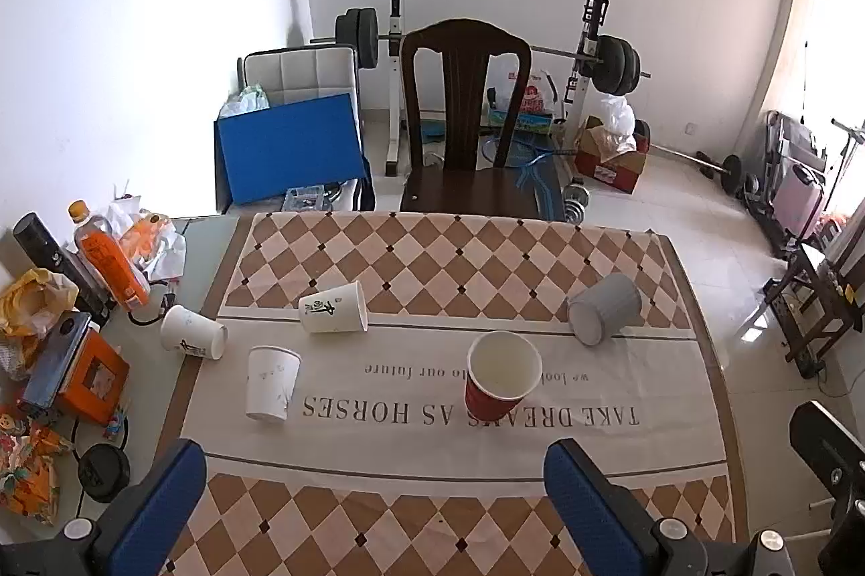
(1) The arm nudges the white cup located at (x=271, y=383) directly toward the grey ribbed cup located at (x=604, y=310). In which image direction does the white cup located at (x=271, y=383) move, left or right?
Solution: right
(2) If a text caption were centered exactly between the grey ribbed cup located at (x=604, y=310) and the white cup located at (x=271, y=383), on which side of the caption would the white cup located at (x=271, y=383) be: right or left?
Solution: left
